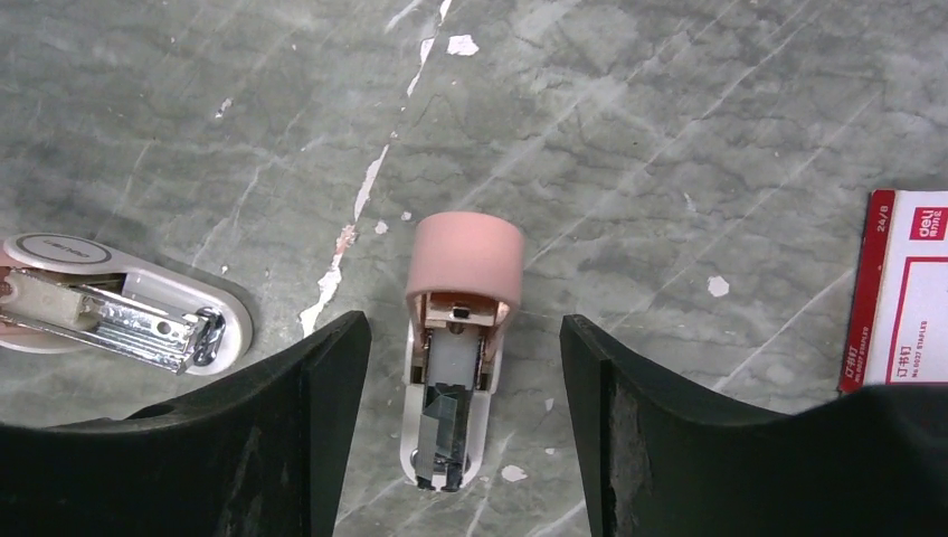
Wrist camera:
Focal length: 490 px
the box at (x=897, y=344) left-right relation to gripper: Right
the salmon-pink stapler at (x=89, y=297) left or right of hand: Left
